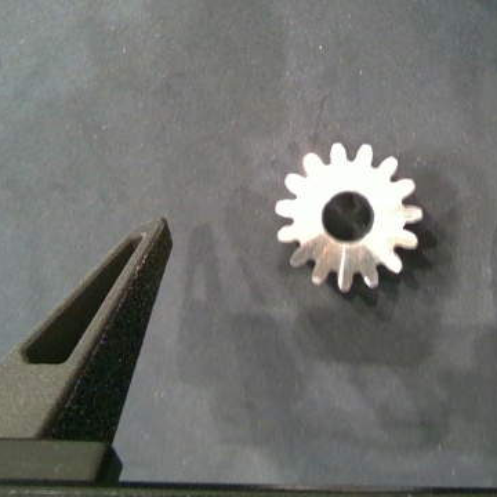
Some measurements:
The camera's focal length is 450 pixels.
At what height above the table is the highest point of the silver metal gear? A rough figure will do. 1 inch.
